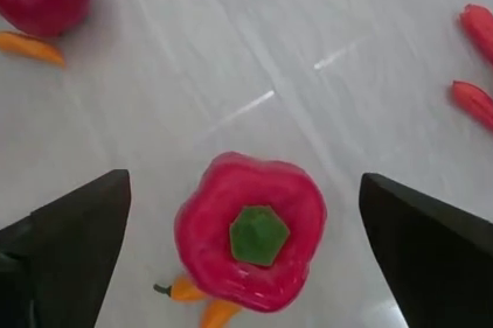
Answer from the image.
Query: How far is the slender orange-red pepper seen at (183,292) beyond where the jaws currently end, along the gripper axis? I need it in metres.
Result: 0.086 meters.
Query: Operator here: in the gripper camera, should I jog up or down to aim at the slender orange-red pepper seen at (183,292)?
Result: Down.
Query: How far ahead along the tool axis is the slender red toy pepper seen at (472,99) from the TCP? I need it in metres.
Result: 0.128 meters.
